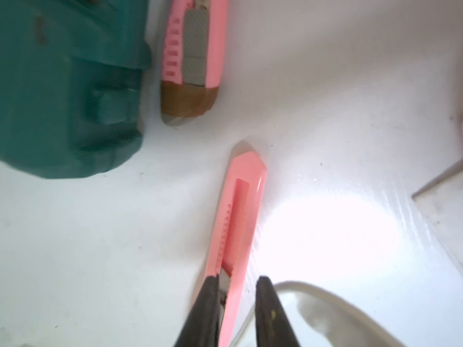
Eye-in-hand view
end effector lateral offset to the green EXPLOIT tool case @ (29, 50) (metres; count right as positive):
-0.08
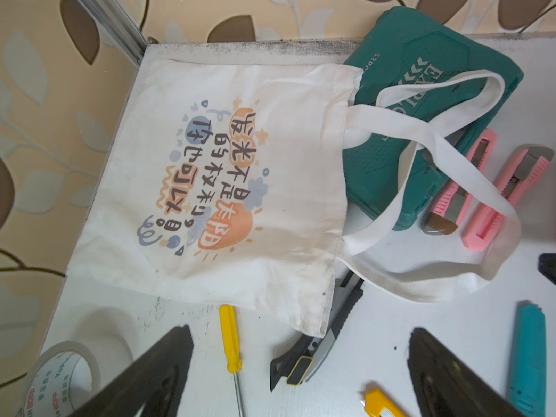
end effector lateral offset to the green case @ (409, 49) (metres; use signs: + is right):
0.14
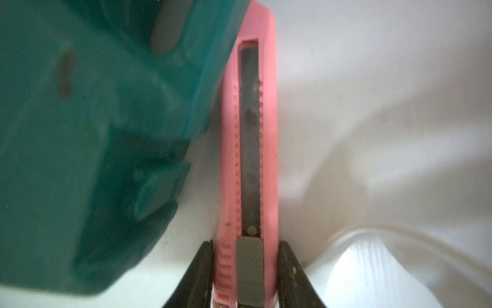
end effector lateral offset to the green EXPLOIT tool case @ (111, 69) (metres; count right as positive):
-0.03
